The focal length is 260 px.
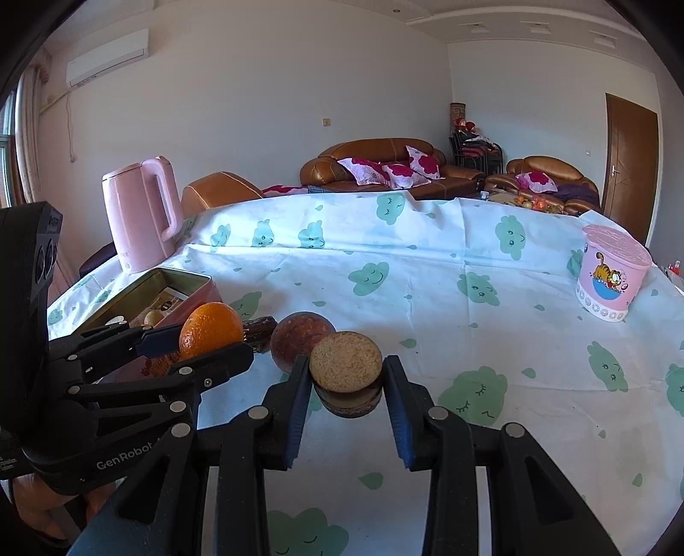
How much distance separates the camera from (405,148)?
8.902 feet

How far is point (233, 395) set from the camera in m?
0.18

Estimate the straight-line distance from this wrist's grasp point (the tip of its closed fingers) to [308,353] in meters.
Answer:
0.05

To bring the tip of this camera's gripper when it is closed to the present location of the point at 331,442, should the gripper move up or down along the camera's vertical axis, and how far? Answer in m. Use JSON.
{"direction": "down", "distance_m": 0.056}

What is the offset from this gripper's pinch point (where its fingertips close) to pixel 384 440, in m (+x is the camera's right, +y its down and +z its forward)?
(0.023, 0.053, 0.014)

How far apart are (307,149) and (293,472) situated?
2750 millimetres

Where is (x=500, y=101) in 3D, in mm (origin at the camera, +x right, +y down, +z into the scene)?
(2334, -2895, 2603)

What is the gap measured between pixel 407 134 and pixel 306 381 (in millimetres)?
3699

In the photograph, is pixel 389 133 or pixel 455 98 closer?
pixel 389 133

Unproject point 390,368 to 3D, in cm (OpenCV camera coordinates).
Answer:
(1.9, 3.1, 10.5)

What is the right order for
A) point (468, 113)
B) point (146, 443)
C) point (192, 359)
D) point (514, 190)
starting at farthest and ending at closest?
1. point (468, 113)
2. point (514, 190)
3. point (192, 359)
4. point (146, 443)

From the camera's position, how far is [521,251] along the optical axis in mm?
285

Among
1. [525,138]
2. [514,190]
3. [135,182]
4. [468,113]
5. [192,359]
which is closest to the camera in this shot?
[192,359]

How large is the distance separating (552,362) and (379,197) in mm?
315

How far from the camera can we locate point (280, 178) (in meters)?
2.32

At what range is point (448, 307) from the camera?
242 mm

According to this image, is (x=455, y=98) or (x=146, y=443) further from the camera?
(x=455, y=98)

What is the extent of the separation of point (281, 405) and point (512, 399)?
0.16 m

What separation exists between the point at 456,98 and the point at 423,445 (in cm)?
485.8

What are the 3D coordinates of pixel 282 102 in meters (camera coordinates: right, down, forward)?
(-0.603, -1.849, 1.977)

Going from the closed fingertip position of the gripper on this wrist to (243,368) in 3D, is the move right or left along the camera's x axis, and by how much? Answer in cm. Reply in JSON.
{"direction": "left", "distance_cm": 5.9}

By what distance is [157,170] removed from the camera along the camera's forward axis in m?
0.35

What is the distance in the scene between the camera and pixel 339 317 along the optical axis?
0.25m

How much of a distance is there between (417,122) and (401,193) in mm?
3559

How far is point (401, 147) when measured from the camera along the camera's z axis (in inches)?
105.98

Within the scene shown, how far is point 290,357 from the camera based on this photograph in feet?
0.56

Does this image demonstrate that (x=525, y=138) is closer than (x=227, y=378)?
No
